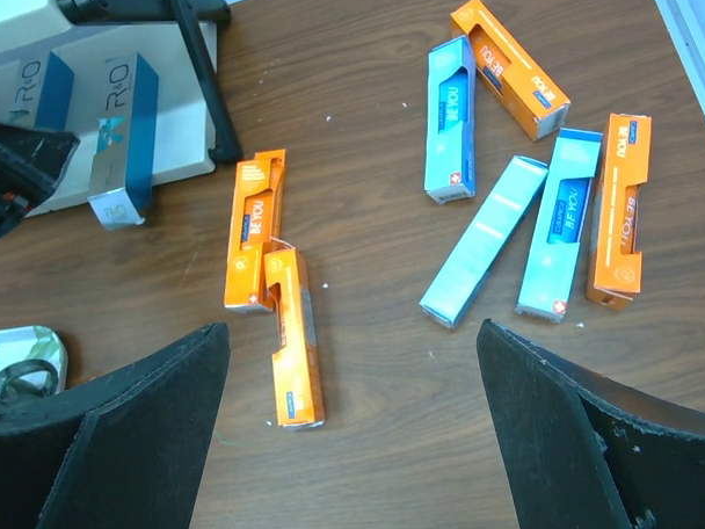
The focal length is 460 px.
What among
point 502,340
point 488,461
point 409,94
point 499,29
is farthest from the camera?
point 409,94

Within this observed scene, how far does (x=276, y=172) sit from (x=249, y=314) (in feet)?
0.510

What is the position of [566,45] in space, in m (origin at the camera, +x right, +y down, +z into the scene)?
(0.220, -0.224, 0.468)

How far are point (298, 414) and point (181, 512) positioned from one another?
0.916ft

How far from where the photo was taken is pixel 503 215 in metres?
0.389

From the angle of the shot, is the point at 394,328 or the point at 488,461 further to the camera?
the point at 394,328

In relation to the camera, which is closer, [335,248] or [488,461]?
[488,461]

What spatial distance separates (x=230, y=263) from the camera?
449mm

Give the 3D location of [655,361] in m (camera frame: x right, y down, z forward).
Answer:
(0.244, 0.078, 0.359)

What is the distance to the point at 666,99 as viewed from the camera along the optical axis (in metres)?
0.425

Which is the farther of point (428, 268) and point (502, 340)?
point (428, 268)

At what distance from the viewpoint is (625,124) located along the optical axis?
0.389m

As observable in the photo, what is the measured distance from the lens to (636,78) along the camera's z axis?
0.438 m

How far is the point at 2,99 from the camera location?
625 mm

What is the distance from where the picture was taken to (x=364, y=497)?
38.1 cm

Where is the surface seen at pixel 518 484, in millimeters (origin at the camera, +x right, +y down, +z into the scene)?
(41, 55, 111)

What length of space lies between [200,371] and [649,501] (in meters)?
0.104

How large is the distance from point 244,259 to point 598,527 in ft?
1.323

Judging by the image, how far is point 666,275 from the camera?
0.377 metres

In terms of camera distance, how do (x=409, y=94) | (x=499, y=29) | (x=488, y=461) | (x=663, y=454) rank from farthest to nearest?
(x=409, y=94) > (x=499, y=29) > (x=488, y=461) > (x=663, y=454)

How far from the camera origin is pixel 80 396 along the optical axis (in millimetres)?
86

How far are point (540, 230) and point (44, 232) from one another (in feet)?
1.890

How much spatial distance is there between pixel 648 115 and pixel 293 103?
365 millimetres
